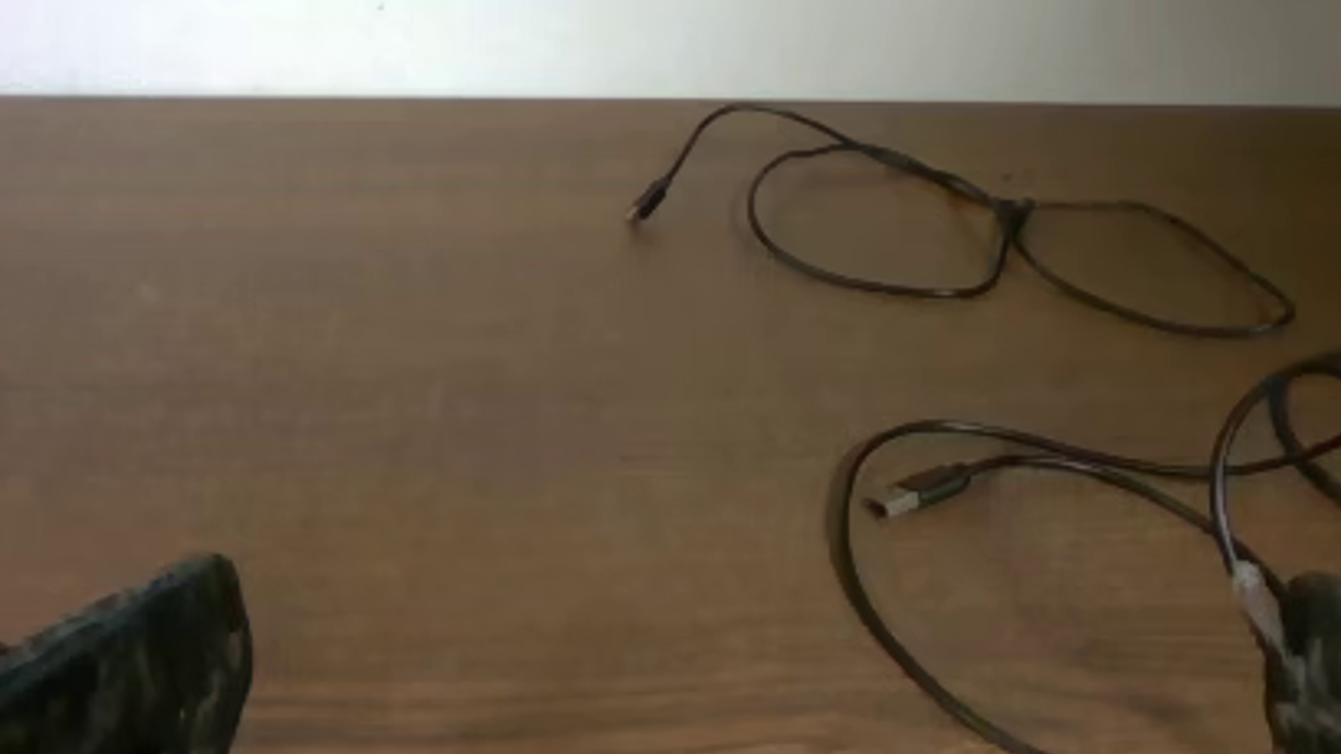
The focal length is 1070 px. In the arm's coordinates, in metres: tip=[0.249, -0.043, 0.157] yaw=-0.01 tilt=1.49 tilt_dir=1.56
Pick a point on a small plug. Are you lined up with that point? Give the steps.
Small plug: at (932, 483)
Spot straight below the gripper: below the image
Error right in the image ≈ 0.062 m
Error up in the image ≈ 0.203 m
Image right, in the arm's axes = (cos(yaw), sin(yaw)) = (cos(-0.01), sin(-0.01)) = (1.000, -0.010)
Image up, in the arm's axes = (-sin(yaw), cos(yaw)) = (0.010, 1.000)
Move = error right * image right + error up * image up = 0.062 * (1.000, -0.010) + 0.203 * (0.010, 1.000) = (0.064, 0.202) m
New position = tip + move = (0.249, -0.043) + (0.064, 0.202) = (0.313, 0.159) m
Distance to move = sqrt(0.064^2 + 0.202^2) = 0.212 m
Lined up (within 0.02 m)? 0.212 >= 0.02, so no
